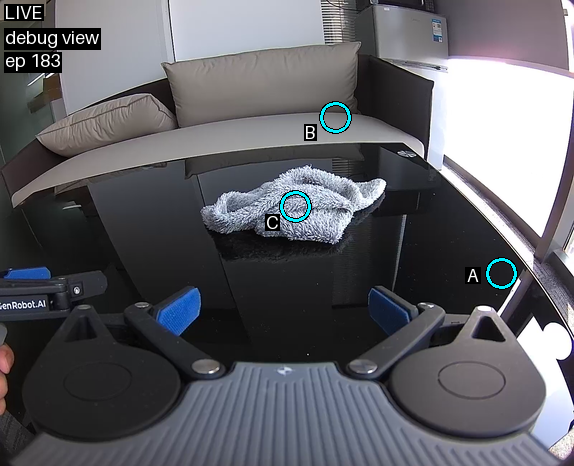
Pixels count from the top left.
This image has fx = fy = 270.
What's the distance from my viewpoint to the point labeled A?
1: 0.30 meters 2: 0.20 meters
2
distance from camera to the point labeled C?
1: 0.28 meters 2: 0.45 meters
1
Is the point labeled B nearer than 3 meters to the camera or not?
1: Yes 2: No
1
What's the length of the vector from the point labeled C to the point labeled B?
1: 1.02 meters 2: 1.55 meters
1
